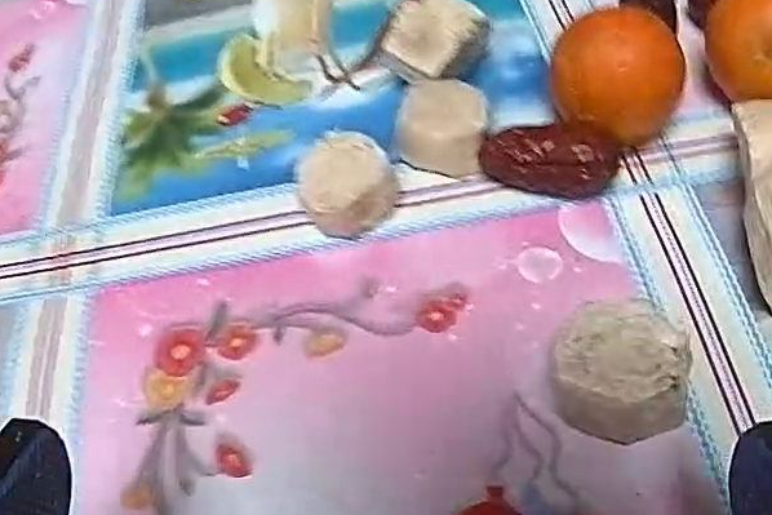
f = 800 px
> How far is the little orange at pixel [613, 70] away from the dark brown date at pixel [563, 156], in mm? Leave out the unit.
23
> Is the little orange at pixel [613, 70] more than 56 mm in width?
nope
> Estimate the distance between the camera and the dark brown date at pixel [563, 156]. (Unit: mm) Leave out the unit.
175
